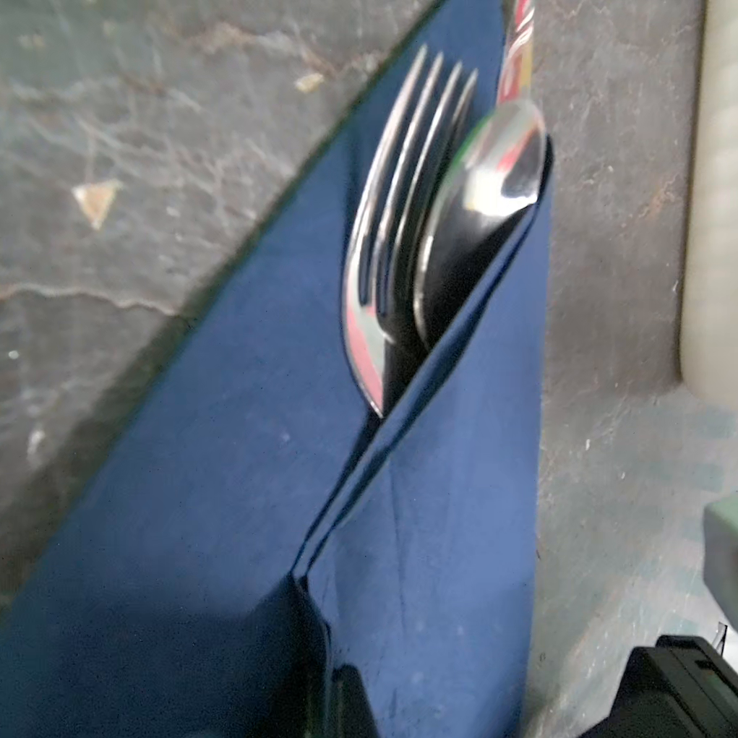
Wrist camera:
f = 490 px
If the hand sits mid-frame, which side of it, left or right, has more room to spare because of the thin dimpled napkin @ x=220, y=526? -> right
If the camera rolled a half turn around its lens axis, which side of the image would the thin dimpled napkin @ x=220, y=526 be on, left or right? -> right
